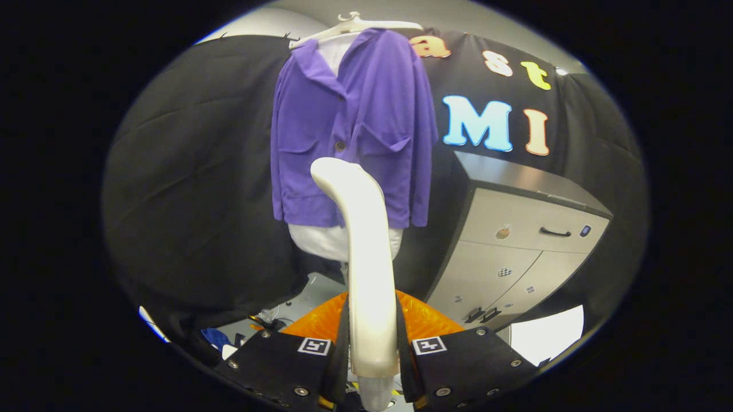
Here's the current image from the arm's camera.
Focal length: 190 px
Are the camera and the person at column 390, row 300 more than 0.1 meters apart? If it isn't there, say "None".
None

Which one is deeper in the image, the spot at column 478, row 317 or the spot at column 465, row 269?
spot at column 478, row 317

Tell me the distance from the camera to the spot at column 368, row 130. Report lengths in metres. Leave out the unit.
0.33

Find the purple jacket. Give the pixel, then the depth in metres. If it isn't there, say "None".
column 355, row 126, 0.33 meters

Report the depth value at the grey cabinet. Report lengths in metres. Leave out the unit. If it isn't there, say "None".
0.36

